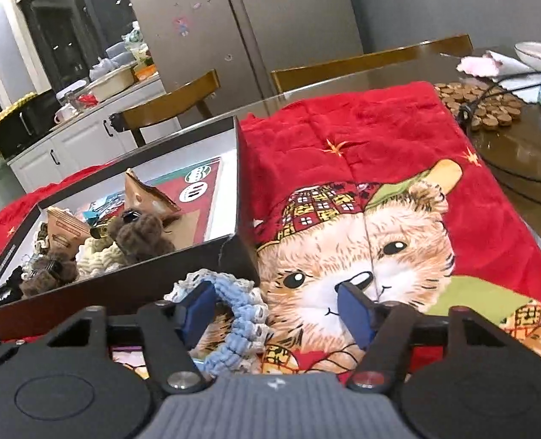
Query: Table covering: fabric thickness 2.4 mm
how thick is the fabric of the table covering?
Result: 2.4 mm
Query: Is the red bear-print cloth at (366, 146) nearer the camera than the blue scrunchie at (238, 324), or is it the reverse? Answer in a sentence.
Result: The blue scrunchie is nearer.
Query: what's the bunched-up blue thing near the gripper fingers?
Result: It looks like a fabric scrunchie.
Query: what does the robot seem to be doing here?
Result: It seems to be handling scrunchies, either picking one up or putting it in the box.
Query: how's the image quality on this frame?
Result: grainy, with speckled edges
